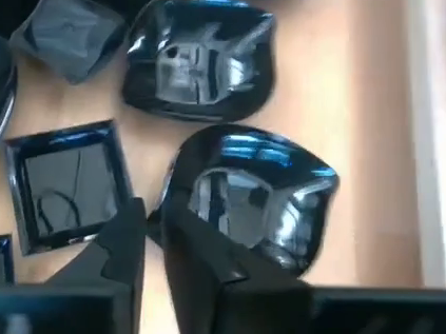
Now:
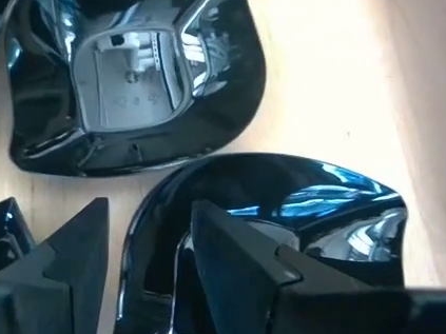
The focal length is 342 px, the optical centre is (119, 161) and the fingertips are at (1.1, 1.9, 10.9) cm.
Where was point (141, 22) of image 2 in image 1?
[205, 42]
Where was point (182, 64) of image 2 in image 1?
[225, 72]
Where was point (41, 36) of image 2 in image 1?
[150, 36]
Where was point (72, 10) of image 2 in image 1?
[170, 26]
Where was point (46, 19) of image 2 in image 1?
[157, 29]
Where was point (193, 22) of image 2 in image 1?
[238, 51]
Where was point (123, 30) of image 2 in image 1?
[194, 44]
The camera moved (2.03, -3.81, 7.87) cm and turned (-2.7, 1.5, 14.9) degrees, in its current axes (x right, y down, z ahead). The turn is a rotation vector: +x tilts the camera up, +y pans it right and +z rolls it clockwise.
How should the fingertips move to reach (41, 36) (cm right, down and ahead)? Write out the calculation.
Same point in image 1: (150, 36)
Lens distortion: small
Without the rotation = (150, 36) rotated by (2.7, -1.5, -14.9) degrees = (106, 15)
Shift in x = 106 - 41 = 65 px
Pixels from centre = 106 - 119 = -13 px
Depth = (focal length × move right - pixels from centre × move ahead) / shift = (342 × 2.03 - (-13) × 7.87) / 65 = (694.26 - (-102.31)) / 65 = 796.57 / 65 = 12.3 cm
Right of the camera = (x - centre x) × depth / focal length = (41 - 119) × 12.3 / 342 = -2.8 cm
Down from the camera = (y - centre y) × depth / focal length = (36 - 161) × 12.3 / 342 = -4.5 cm
Offset = (right, down, depth) - fingertips = (-2.8, -4.5, 12.3) - (1.1, 1.9, 10.9) = (-3.9, -6.4, 1.4) cm
Would the fingertips close on that exact spot? no
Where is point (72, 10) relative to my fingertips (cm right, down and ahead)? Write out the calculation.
Same point in image 1: (170, 26)
Lens distortion: small
Without the rotation = (170, 26) rotated by (2.7, -1.5, -14.9) degrees = (123, 0)
Shift in x = 123 - 72 = 51 px
Pixels from centre = 123 - 119 = 4 px
Depth = (focal length × move right - pixels from centre × move ahead) / shift = (342 × 2.03 - 4 × 7.87) / 51 = (694.26 - 31.48) / 51 = 662.78 / 51 = 13.0 cm
Right of the camera = (x - centre x) × depth / focal length = (72 - 119) × 13.0 / 342 = -1.8 cm
Down from the camera = (y - centre y) × depth / focal length = (10 - 161) × 13.0 / 342 = -5.7 cm
Offset = (right, down, depth) - fingertips = (-1.8, -5.7, 13.0) - (1.1, 1.9, 10.9) = (-2.9, -7.6, 2.1) cm
Would the fingertips close on that exact spot? no
